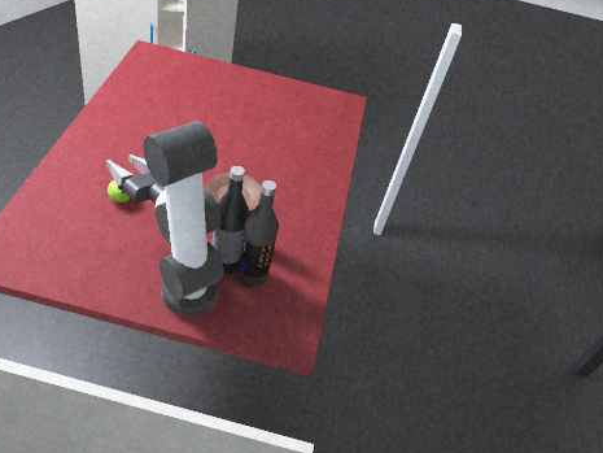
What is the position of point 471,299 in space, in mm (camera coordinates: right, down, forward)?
(781, 335, 2762)

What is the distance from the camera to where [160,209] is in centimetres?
125.6

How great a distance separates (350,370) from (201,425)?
1.437 m

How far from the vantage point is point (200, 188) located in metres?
1.180

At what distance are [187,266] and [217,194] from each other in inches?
16.18

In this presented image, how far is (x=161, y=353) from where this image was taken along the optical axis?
89.07 inches

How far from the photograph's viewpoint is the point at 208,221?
126.6cm

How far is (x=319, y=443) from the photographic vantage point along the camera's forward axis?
6.982ft

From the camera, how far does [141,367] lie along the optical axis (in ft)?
7.231

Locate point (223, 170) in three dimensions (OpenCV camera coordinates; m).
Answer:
(-0.225, -0.161, 1.713)

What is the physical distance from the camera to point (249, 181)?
1.681 metres

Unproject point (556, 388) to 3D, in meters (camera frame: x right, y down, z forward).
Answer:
(1.062, 0.675, 2.496)

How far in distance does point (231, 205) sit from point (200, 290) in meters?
0.203

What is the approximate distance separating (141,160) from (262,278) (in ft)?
1.326

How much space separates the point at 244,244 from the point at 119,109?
2.485ft

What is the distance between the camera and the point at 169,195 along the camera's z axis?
46.03 inches

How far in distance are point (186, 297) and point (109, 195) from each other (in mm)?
390

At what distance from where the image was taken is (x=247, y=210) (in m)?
1.333
